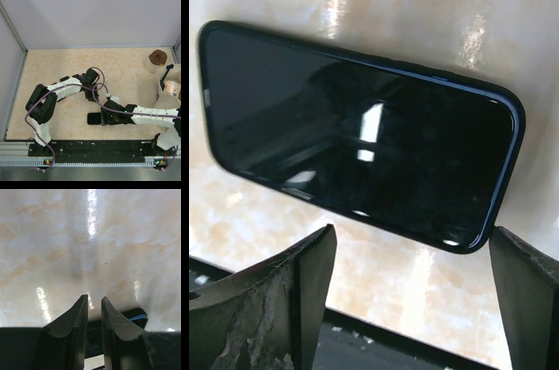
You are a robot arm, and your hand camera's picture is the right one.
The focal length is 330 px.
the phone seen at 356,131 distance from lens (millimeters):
148
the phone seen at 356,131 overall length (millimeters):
153
